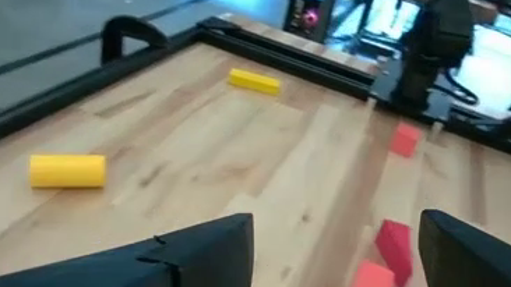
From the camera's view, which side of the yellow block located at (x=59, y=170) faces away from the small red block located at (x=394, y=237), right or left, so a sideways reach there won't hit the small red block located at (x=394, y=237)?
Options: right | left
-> left
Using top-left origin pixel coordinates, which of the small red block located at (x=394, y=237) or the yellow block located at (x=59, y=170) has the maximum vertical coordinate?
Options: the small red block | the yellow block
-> the small red block
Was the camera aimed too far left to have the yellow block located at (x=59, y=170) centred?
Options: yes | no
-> no
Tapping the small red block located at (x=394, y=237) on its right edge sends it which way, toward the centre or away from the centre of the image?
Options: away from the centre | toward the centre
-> toward the centre
